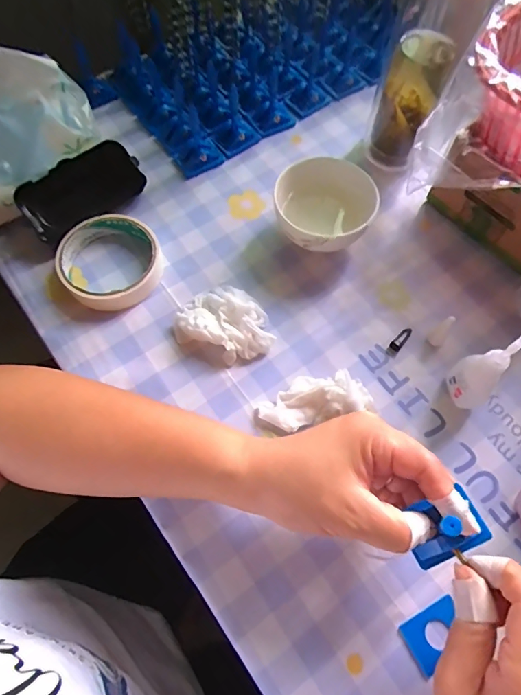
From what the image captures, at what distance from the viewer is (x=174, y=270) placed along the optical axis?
0.40 meters

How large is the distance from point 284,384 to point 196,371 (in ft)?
0.24

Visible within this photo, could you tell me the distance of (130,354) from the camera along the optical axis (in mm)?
358

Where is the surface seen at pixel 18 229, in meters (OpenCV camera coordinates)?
(-0.227, -0.110, 0.413)

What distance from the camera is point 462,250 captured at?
0.42 meters

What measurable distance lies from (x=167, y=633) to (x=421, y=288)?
1.428 ft

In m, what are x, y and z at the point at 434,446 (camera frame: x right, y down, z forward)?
(0.136, 0.077, 0.330)

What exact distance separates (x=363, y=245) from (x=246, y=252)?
0.11 meters

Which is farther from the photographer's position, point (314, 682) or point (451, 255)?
point (451, 255)

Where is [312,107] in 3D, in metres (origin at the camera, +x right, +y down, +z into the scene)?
(0.058, -0.266, 0.490)

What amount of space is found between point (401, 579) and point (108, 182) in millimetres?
448

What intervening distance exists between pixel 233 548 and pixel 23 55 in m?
0.44

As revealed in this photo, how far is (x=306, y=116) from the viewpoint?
0.49 m

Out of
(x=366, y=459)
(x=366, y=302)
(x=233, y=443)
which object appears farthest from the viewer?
(x=366, y=302)

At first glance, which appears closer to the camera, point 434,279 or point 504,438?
point 504,438

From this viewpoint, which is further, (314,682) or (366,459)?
(314,682)

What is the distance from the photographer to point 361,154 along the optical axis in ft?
1.53

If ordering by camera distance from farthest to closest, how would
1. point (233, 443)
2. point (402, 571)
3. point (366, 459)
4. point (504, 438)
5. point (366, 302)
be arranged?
point (366, 302)
point (504, 438)
point (402, 571)
point (233, 443)
point (366, 459)

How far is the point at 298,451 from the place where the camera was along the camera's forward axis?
0.24 meters

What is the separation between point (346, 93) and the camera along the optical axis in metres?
0.50

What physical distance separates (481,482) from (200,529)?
213 millimetres

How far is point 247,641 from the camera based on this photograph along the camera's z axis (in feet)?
0.89

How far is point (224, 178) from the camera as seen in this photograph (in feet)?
1.47
